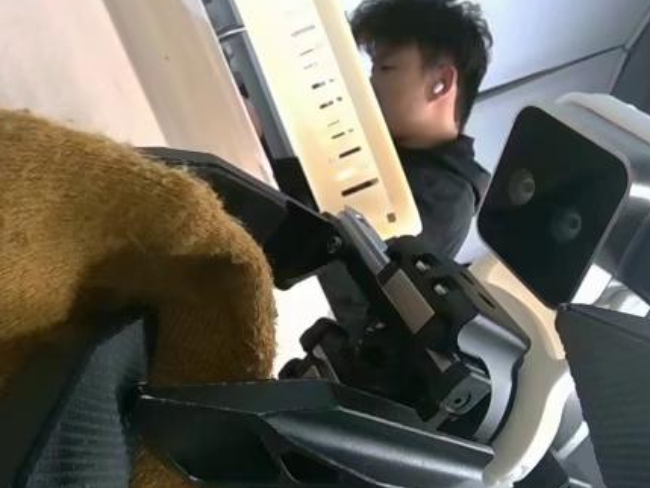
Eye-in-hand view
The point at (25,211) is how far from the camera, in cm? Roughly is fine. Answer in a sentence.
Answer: The camera's distance to the point at (25,211) comes out to 8 cm.
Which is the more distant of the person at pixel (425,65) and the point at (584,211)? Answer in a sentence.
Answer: Of the person at pixel (425,65) and the point at (584,211), the camera is farther from the person at pixel (425,65).
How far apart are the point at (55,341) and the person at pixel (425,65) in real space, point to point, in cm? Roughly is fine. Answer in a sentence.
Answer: Taking depth into account, the point at (55,341) and the person at pixel (425,65) are 97 cm apart.
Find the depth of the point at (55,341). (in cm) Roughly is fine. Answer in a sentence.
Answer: Measured from the camera, the point at (55,341) is 8 cm away.
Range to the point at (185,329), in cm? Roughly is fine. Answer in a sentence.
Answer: The camera is separated from the point at (185,329) by 10 cm.
